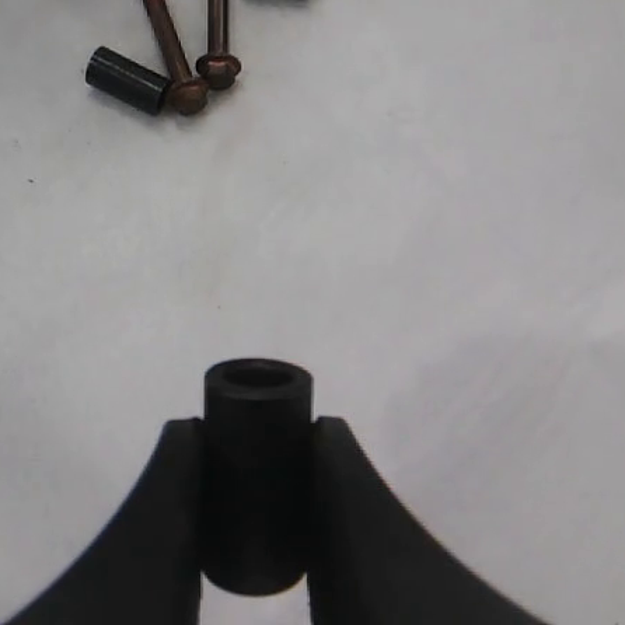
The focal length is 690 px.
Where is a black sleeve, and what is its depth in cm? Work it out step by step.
Position in the image: (257, 477)
Endpoints: (257, 359), (257, 594)
Apparent size = 594 - 359 = 235 px
Actual size ≈ 3.6 cm
Distance = focal length * actual size / apparent size = 690 * 3.6 / 235 = 10.6 cm
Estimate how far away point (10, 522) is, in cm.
27.6
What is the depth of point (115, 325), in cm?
29.3
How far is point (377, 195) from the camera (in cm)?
31.7
